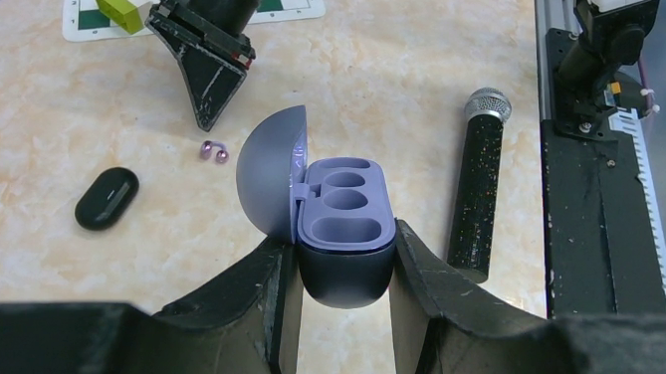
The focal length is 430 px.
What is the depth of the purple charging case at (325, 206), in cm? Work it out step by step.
True size ~ 5.7 cm
Edge pixels: (259, 124), (388, 283)
Size in the image = sqrt((388 - 259)**2 + (283 - 124)**2) = 205 px
Distance from the camera = focal length * true size / size in the image = 430 * 5.7 / 205 = 12.0 cm
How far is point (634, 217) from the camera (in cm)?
47.1
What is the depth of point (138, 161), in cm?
44.5
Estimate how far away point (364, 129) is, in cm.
50.0
